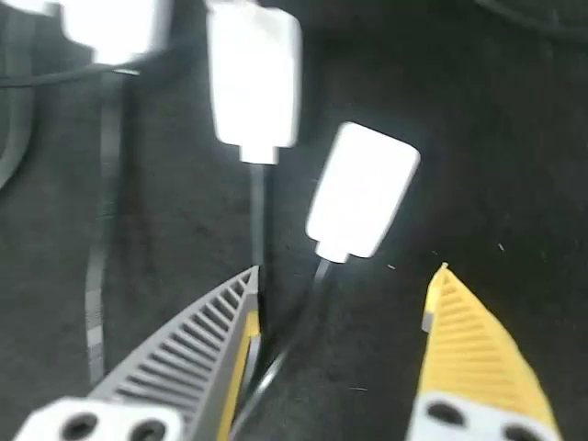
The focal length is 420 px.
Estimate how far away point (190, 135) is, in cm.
18.2
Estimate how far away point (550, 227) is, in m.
0.181
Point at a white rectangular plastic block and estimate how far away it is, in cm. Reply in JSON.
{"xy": [360, 202], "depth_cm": 16.5}
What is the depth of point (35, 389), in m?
0.209
